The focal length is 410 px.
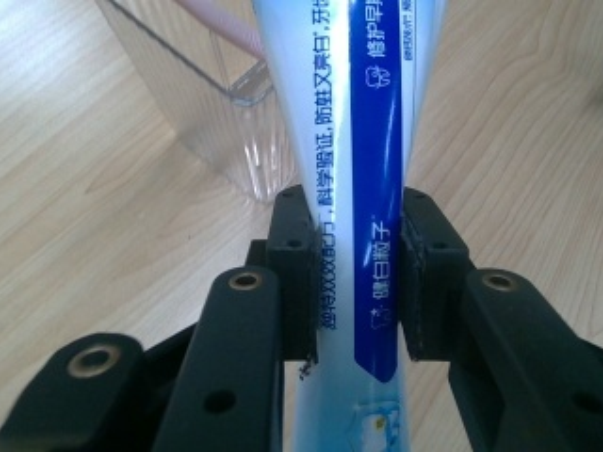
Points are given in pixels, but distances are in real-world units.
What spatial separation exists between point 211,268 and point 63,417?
0.628 feet

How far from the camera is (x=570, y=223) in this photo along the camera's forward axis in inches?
9.98

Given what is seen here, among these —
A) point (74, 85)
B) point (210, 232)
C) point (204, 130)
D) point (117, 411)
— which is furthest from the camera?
point (74, 85)

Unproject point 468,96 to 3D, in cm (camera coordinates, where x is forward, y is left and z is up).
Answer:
(28.7, -12.0, 9.3)

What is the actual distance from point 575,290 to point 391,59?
0.741 ft

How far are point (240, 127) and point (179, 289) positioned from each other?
11.2 cm

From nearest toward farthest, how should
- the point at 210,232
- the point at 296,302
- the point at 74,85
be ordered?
1. the point at 296,302
2. the point at 210,232
3. the point at 74,85

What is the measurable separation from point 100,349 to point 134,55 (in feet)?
0.55

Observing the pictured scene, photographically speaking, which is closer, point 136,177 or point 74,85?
point 136,177

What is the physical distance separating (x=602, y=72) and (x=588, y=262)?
15.9cm

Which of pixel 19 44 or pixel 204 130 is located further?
pixel 19 44

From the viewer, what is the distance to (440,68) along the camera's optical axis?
29.5 cm

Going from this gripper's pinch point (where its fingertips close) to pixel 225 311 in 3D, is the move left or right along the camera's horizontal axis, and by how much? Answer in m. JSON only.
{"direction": "left", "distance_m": 0.029}

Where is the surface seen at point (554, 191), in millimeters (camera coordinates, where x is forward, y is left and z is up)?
(261, -168, 23)

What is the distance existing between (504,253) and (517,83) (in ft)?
0.44

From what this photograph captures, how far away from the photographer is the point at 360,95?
0.08m

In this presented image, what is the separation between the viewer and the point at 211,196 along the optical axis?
10.11 inches

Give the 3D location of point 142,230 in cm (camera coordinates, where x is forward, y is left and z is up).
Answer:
(24.9, 9.4, -0.3)

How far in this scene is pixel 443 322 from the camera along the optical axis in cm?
8.1

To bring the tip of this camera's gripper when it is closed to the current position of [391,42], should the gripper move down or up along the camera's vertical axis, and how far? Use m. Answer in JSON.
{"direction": "up", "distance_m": 0.040}

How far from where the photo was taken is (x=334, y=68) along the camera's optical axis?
0.275 ft

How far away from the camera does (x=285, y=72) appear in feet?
0.29

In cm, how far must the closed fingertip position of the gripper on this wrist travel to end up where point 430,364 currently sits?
14.6

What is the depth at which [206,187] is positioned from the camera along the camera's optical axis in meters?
0.26

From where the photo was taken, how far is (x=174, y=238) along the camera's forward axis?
0.25 meters

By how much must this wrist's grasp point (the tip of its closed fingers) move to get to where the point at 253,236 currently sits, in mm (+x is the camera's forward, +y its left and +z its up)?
(137, 45, -4)
